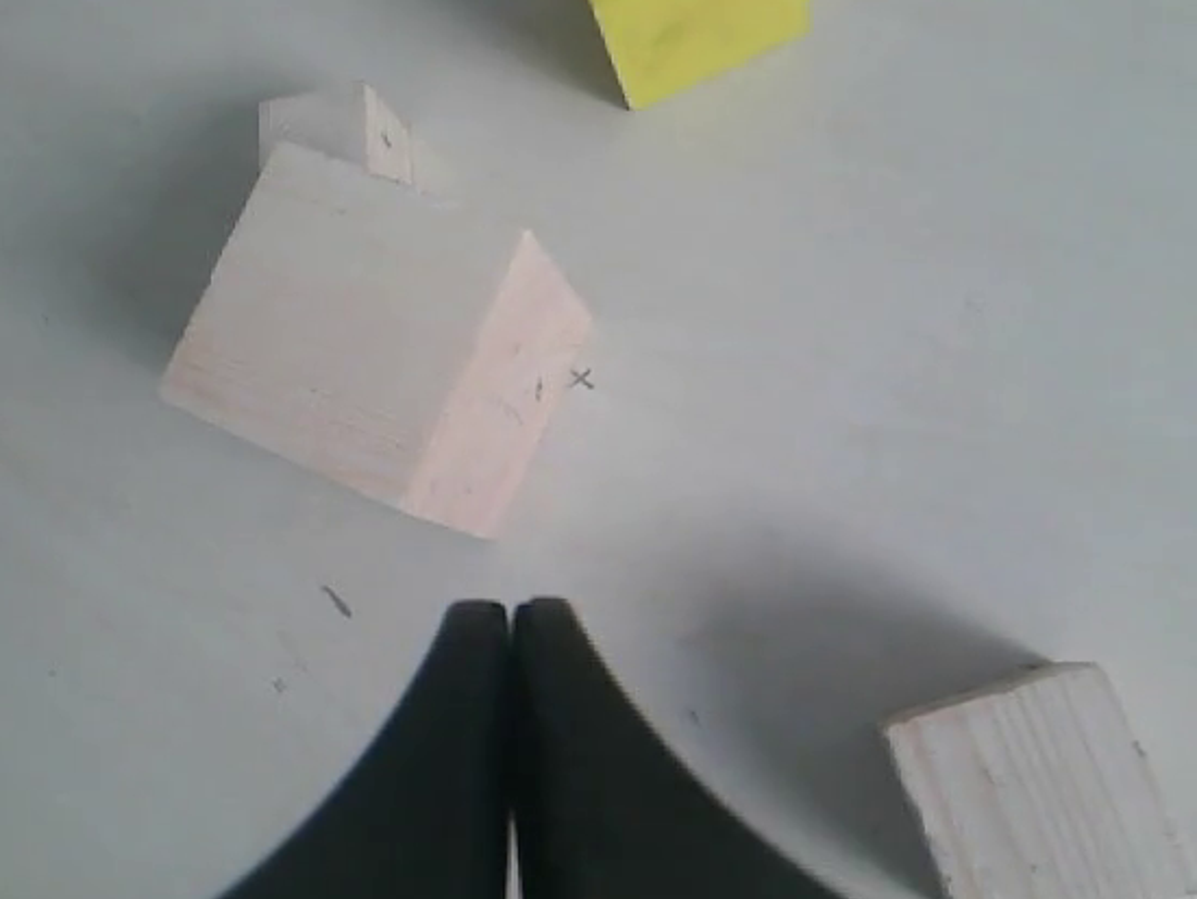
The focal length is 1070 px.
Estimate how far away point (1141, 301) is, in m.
0.296
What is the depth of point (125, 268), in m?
0.408
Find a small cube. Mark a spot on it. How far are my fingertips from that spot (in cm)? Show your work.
Where the fingertips would meet: pixel (511, 683), depth ~ 12.0 cm
Small cube: pixel (386, 336), depth ~ 27.3 cm
Ahead = object depth - fingertip depth = 27.3 - 12.0 = 15.3 cm
Right of the fingertips ~ -3.0 cm
Down from the fingertips ~ -4.6 cm
Total distance = sqrt(ahead**2 + right**2 + down**2) = sqrt(15.3**2 + (-3.0)**2 + (-4.6)**2) = 16.3 cm
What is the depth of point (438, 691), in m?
0.094
